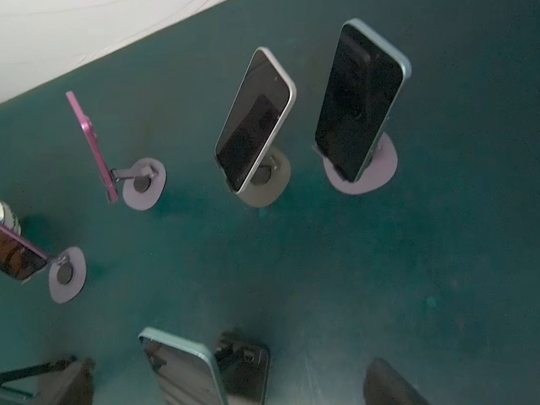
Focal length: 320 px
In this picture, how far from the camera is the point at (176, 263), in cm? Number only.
46.3

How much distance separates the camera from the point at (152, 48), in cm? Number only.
61.2

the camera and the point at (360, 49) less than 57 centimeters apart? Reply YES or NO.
YES

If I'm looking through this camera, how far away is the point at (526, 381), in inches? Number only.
13.0

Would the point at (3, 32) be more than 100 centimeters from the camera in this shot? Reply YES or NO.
NO

